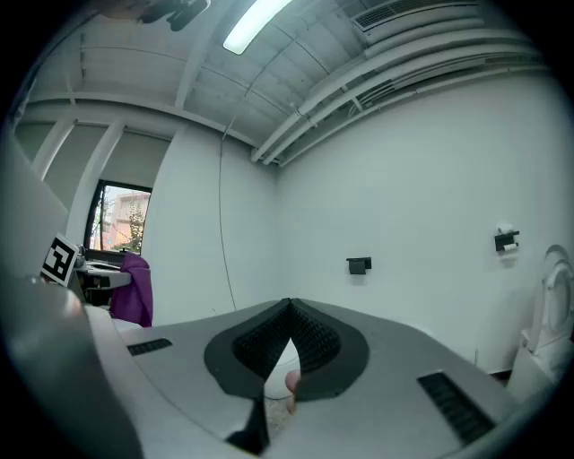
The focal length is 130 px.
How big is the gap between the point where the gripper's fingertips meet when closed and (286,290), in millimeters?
1736

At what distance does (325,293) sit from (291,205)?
1.17 m

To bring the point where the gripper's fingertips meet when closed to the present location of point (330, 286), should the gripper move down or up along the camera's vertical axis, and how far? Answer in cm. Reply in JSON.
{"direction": "down", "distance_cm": 49.9}

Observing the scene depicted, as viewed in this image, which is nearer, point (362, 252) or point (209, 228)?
point (362, 252)

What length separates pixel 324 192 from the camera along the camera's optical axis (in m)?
1.45

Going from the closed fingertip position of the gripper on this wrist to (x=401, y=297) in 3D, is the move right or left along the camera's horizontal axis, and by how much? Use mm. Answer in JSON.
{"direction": "right", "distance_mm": 855}

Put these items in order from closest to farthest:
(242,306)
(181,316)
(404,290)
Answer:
(404,290) < (181,316) < (242,306)

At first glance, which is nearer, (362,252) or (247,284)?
(362,252)

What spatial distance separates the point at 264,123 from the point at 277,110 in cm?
27.4

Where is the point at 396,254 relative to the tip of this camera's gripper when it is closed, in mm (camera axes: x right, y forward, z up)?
(834, 762, -127)

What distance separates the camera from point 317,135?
1.55m

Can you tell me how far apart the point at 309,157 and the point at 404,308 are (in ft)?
6.32

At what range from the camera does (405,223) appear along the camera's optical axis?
84.3 cm

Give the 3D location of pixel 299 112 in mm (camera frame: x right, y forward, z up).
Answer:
(104, 1141, 1234)

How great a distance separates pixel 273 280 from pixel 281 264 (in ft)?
0.80

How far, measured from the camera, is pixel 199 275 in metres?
1.18

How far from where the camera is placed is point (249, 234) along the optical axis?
1651mm

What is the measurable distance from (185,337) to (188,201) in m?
1.60

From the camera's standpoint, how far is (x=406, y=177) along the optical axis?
848 mm

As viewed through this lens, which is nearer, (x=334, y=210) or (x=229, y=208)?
(x=334, y=210)

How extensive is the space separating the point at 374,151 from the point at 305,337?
1521mm

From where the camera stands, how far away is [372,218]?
1.04m

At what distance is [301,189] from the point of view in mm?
1719

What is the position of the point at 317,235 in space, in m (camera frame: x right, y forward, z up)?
(0.314, 1.449, -0.051)

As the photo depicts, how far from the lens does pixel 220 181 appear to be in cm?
150.4

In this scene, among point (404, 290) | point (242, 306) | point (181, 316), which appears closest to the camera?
point (404, 290)

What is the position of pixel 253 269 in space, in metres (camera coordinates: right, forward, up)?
(-0.437, 1.590, -0.474)
